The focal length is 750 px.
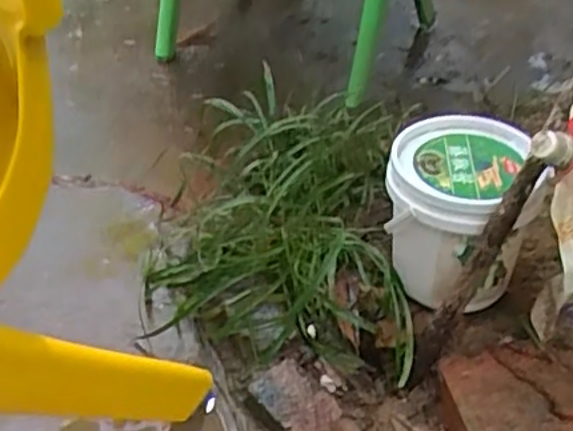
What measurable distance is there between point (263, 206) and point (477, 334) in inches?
8.40

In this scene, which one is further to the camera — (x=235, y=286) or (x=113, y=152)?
(x=113, y=152)

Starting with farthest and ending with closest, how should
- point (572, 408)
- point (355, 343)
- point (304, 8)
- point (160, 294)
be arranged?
1. point (304, 8)
2. point (160, 294)
3. point (355, 343)
4. point (572, 408)

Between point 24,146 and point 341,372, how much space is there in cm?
32.4

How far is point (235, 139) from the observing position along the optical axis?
2.440ft

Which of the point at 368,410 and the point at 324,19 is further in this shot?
the point at 324,19

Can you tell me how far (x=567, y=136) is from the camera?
0.465m

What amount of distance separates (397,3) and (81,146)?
0.564 meters

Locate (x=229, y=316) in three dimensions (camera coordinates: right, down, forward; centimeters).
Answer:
(-4.9, 8.8, 65.1)

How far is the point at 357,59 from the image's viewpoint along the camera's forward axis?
907 millimetres

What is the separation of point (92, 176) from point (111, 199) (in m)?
0.037

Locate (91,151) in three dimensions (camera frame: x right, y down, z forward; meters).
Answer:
(-0.220, -0.072, 0.848)

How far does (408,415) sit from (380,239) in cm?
16.3

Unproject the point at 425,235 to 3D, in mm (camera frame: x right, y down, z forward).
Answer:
(111, 16, 590)

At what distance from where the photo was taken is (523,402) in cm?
56.6

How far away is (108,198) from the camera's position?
2.689ft

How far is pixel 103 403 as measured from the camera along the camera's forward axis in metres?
0.484

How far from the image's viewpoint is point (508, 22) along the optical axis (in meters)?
1.100

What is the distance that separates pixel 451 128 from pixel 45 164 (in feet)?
1.142

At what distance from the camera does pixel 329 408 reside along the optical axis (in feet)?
1.943

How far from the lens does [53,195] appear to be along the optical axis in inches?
31.95

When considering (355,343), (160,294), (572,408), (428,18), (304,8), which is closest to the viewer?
(572,408)

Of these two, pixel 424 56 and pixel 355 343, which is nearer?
pixel 355 343
